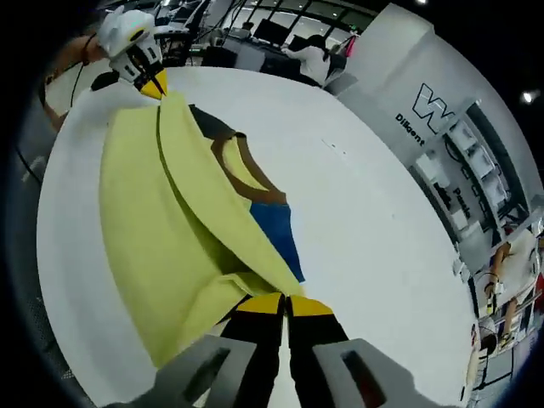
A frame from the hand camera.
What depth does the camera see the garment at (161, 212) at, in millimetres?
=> 151 mm.
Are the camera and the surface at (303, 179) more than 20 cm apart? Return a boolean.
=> True
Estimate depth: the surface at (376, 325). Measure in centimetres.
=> 18.9 cm.
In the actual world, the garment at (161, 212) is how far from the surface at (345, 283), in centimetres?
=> 22.8 cm.
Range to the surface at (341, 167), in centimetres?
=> 36.2 cm.
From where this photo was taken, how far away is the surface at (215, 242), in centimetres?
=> 16.2 cm.
